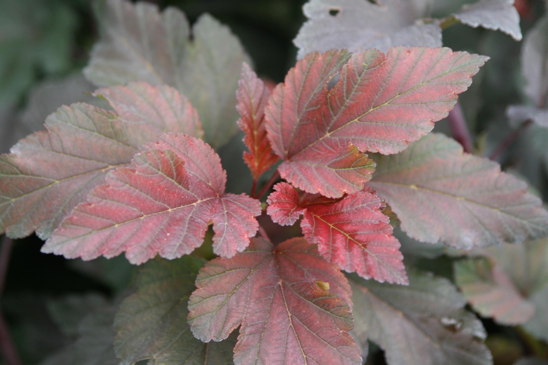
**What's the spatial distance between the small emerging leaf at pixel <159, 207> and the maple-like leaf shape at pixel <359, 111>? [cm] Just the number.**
6.1

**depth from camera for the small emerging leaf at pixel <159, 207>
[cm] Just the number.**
15.0

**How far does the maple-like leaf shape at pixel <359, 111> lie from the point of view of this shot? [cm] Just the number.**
16.5

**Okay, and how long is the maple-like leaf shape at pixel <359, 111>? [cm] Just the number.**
6.4

